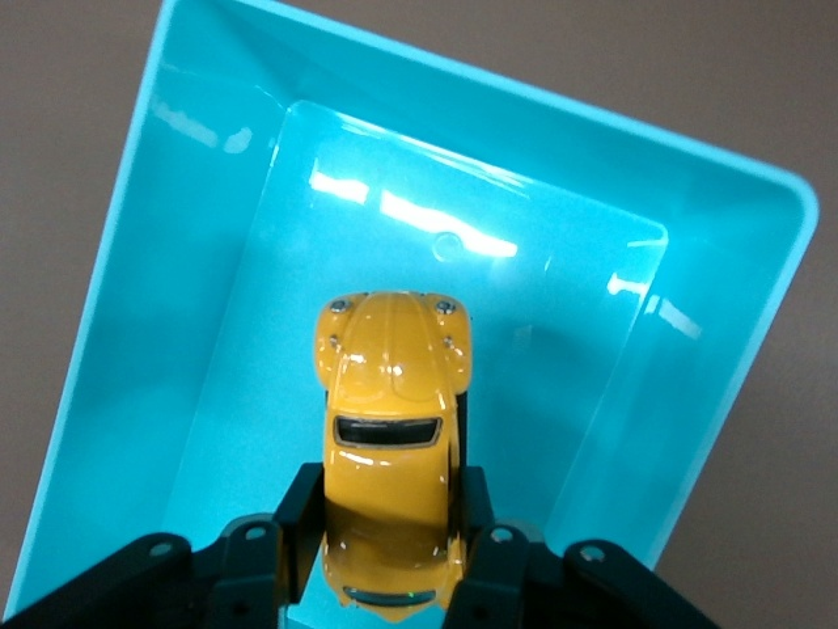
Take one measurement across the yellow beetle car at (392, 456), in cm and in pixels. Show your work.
Physical size ≈ 4.0 cm
Opposite edges: (325, 456), (464, 456)
Size in the image = 464 - 325 = 139 px
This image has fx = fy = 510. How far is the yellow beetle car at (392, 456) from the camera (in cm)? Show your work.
Distance = focal length * physical size / size in the image = 510 * 4.0 / 139 = 14.7 cm
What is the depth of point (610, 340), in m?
0.276
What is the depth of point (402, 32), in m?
0.272
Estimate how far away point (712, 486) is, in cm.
28.0
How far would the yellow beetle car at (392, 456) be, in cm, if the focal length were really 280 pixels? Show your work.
Distance = focal length * physical size / size in the image = 280 * 4.0 / 139 = 8.1 cm
